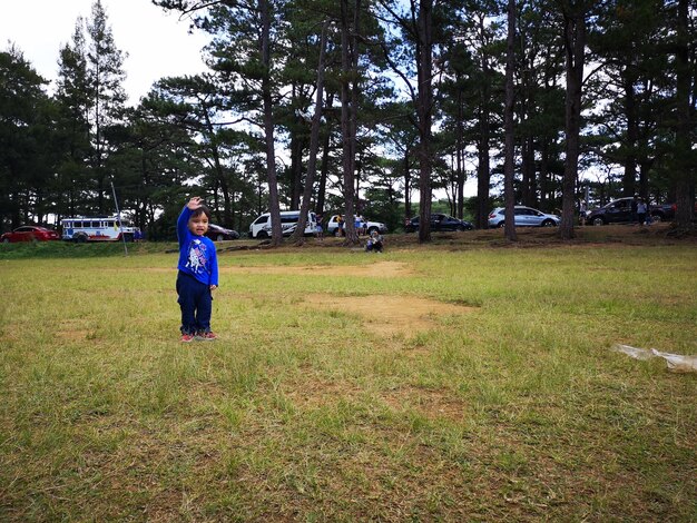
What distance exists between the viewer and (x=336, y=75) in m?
18.7

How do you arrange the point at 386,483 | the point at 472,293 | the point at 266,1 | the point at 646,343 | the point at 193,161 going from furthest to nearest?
the point at 193,161
the point at 266,1
the point at 472,293
the point at 646,343
the point at 386,483

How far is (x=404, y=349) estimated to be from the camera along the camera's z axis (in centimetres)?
413

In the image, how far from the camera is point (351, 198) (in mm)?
21734

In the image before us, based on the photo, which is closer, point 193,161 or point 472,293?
point 472,293

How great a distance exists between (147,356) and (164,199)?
40786 mm

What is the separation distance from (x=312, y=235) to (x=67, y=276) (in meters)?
19.9

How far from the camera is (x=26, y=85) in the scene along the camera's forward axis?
1415 inches

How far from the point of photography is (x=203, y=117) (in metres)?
21.3

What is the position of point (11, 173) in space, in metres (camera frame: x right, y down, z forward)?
(-27.08, -7.12, 34.50)

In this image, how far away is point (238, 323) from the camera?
5.54 m

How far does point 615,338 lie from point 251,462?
399 centimetres

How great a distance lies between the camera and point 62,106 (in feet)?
118

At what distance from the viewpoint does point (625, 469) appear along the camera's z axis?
2111 mm

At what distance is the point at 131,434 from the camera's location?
248 centimetres

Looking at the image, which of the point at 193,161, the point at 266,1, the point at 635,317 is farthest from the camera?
the point at 193,161

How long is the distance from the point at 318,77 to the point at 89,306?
1726 centimetres

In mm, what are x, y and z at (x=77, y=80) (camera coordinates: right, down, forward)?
(-22571, -15063, 35719)

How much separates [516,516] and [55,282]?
11979mm

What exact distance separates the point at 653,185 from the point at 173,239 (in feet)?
137

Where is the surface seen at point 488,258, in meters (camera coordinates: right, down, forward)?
(4.62, -0.09, 14.17)

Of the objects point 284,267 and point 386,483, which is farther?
point 284,267

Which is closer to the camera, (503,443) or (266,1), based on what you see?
(503,443)
